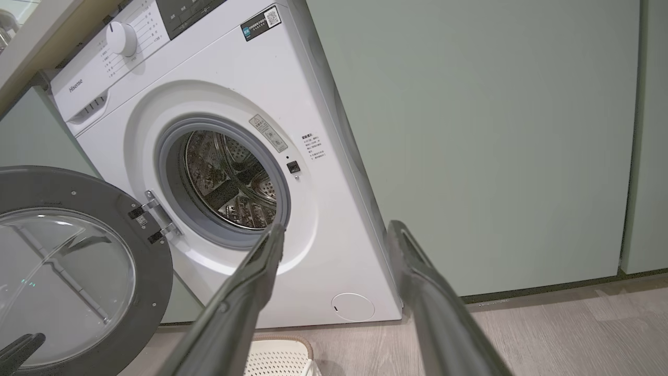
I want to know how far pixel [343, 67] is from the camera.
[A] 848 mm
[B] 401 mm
B
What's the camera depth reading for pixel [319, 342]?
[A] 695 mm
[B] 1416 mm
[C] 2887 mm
A
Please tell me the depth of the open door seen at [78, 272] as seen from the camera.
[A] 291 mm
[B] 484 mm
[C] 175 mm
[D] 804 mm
B
